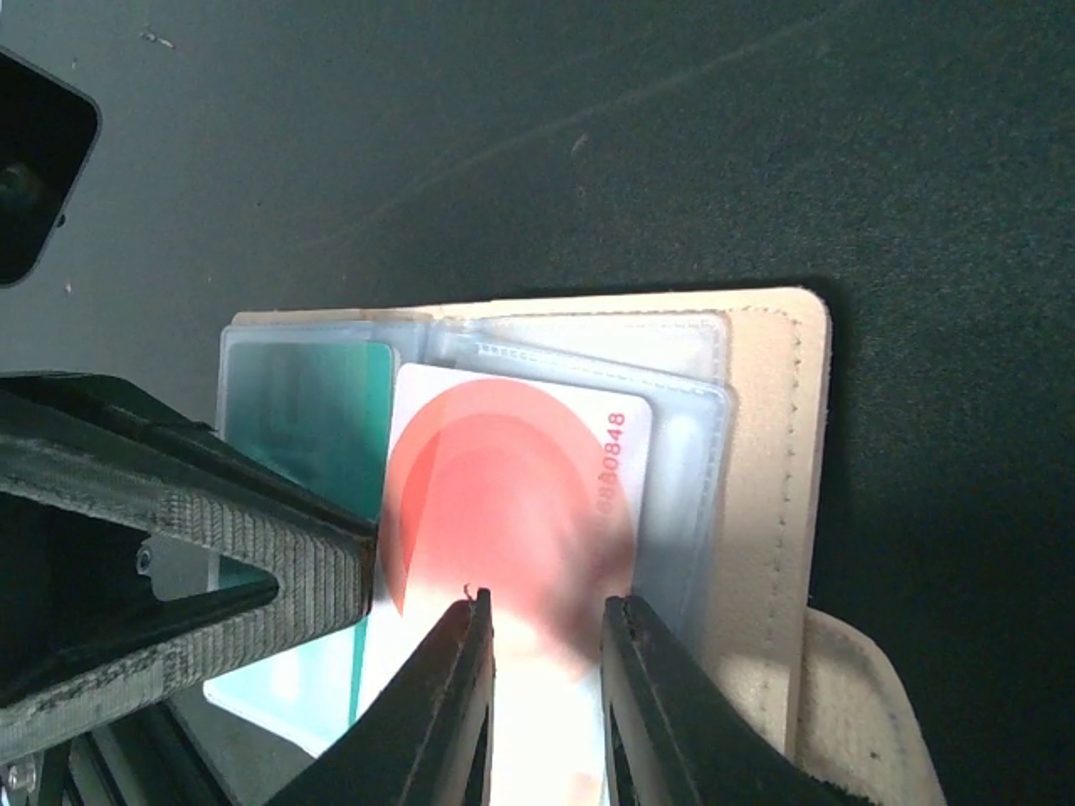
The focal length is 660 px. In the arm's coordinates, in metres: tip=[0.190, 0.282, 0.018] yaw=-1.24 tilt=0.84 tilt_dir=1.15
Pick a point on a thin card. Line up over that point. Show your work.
Thin card: pixel (516, 477)
Going straight down, the gripper lands at: (568, 627)
Offset right in the image ≈ -0.009 m
Offset up in the image ≈ 0.023 m
Image right, in the arm's axes = (cos(yaw), sin(yaw)) = (cos(-1.24), sin(-1.24)) = (0.325, -0.946)
Image up, in the arm's axes = (-sin(yaw), cos(yaw)) = (0.946, 0.325)
Move = offset right × image right + offset up × image up = -0.009 × (0.325, -0.946) + 0.023 × (0.946, 0.325) = (0.019, 0.016) m
Target = tip + move = (0.190, 0.282) + (0.019, 0.016) = (0.209, 0.298) m
Length of the move = √(0.019² + 0.016²) = 0.025 m
Lined up already (within 0.02 m)? 0.025 ≥ 0.02, so no
